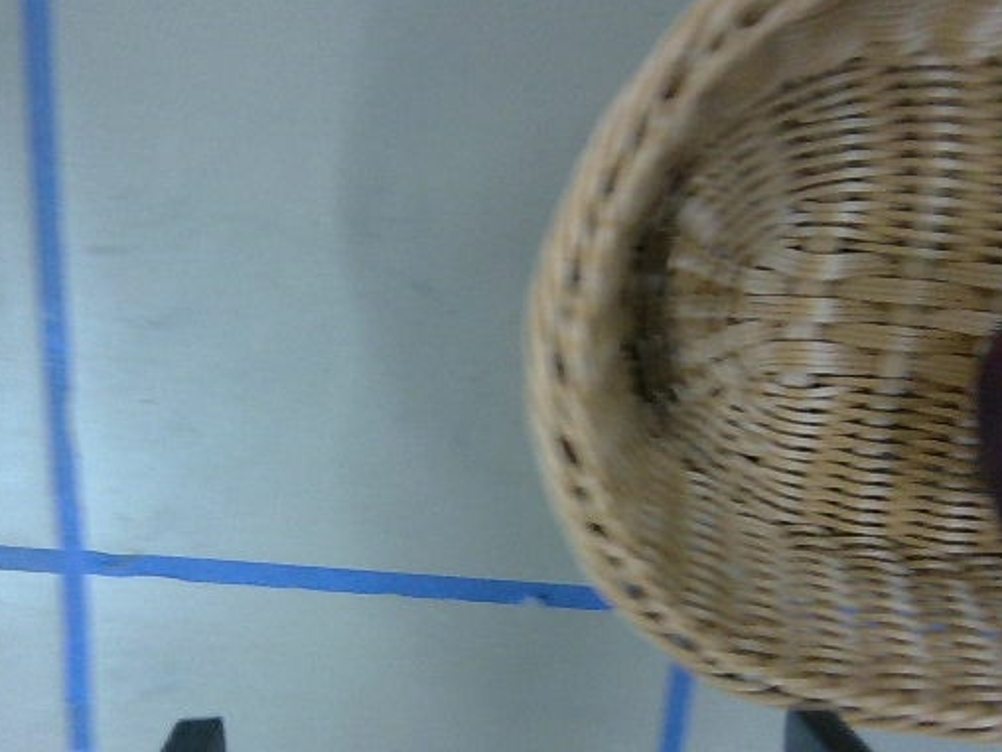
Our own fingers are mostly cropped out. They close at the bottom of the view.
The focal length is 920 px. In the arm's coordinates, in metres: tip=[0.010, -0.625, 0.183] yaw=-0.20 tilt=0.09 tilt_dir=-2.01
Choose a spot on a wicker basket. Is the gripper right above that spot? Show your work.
Wicker basket: pixel (807, 218)
Where the gripper would land: (475, 462)
Offset right in the image ≈ 0.111 m
Offset up in the image ≈ 0.087 m
Image right, in the arm's axes = (cos(yaw), sin(yaw)) = (cos(-0.20), sin(-0.20)) = (0.980, -0.199)
Image up, in the arm's axes = (-sin(yaw), cos(yaw)) = (0.199, 0.980)
Move = offset right * image right + offset up * image up = 0.111 * (0.980, -0.199) + 0.087 * (0.199, 0.980) = (0.126, 0.063) m
Goal = tip + move = (0.010, -0.625) + (0.126, 0.063) = (0.136, -0.562) m
Distance to move = sqrt(0.126^2 + 0.063^2) = 0.141 m
Lined up (within 0.02 m)? 0.141 >= 0.02, so no
